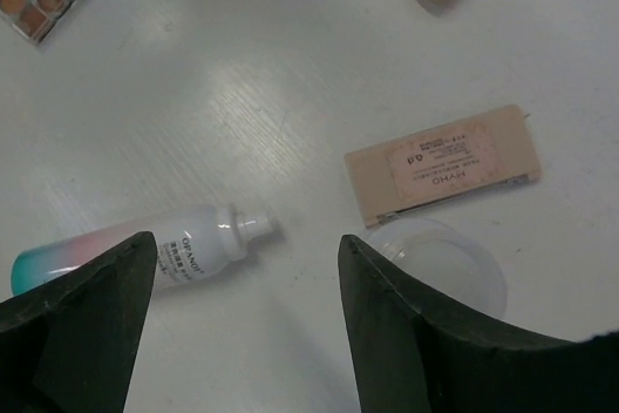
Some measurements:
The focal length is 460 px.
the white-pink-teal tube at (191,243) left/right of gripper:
left
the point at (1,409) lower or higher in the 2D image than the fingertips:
lower
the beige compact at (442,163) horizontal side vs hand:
right
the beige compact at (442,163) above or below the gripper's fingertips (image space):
above
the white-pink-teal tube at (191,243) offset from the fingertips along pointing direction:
5.8cm
